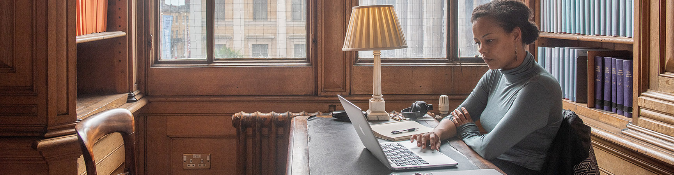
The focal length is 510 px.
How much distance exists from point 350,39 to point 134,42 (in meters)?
1.26

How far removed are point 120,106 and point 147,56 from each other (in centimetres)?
41

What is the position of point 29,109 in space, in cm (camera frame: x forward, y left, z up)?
(185, 111, -8)

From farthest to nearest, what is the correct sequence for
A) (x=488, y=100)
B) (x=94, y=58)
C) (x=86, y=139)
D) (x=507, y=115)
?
(x=94, y=58) > (x=488, y=100) > (x=507, y=115) > (x=86, y=139)

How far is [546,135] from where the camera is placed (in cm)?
177

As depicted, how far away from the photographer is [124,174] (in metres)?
1.70

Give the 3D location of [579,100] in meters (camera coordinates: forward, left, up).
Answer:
(2.50, -1.18, -0.07)

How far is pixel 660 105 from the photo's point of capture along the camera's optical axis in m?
1.84

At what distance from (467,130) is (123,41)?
5.90 ft

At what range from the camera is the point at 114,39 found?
2652 millimetres

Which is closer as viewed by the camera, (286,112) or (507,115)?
(507,115)

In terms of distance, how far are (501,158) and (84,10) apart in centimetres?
185

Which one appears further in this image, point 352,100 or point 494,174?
point 352,100

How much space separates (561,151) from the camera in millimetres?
1677

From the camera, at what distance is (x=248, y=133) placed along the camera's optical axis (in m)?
2.92

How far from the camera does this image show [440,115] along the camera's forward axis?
2602 millimetres

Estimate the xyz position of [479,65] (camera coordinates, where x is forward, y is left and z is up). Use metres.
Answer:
(2.99, -0.83, 0.13)

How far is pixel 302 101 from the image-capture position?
2.96 m

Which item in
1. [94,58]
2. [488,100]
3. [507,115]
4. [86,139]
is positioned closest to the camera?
[86,139]

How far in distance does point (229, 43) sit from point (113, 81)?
25.9 inches

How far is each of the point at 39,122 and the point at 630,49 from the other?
8.16 ft

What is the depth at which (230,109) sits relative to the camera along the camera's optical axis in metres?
2.95
